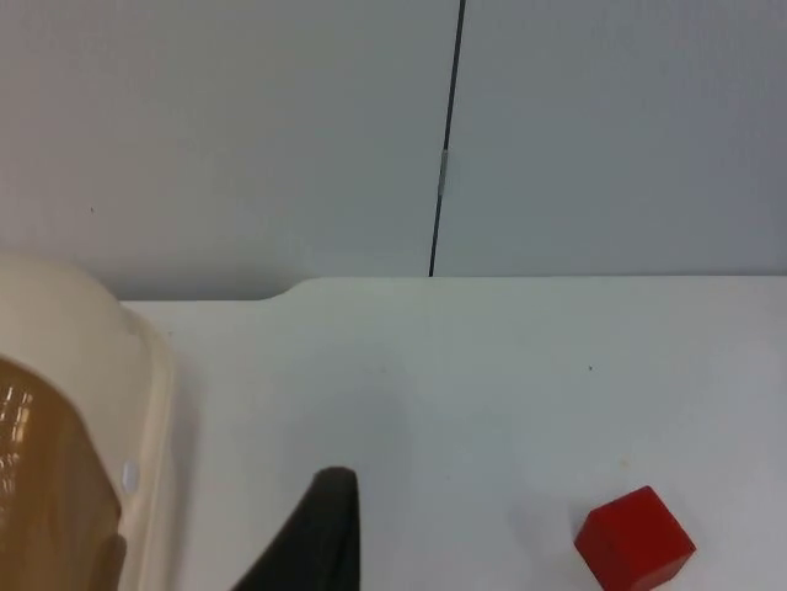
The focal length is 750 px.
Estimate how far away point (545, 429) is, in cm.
59.0
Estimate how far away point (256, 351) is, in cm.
63.1
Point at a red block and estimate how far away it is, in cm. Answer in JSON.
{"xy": [635, 537], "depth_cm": 47.6}
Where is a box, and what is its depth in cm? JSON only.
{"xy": [135, 406], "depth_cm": 40.3}
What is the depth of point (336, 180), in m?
0.608
